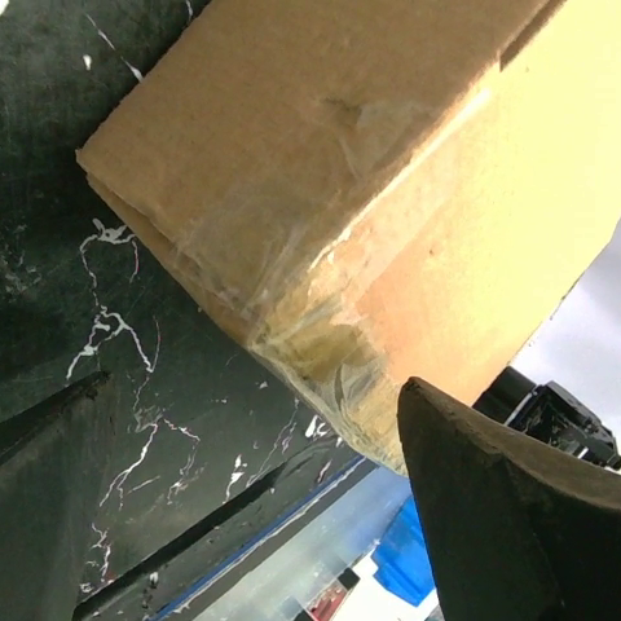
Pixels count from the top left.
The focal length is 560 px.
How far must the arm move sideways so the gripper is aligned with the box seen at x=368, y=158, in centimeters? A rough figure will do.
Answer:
2 centimeters right.
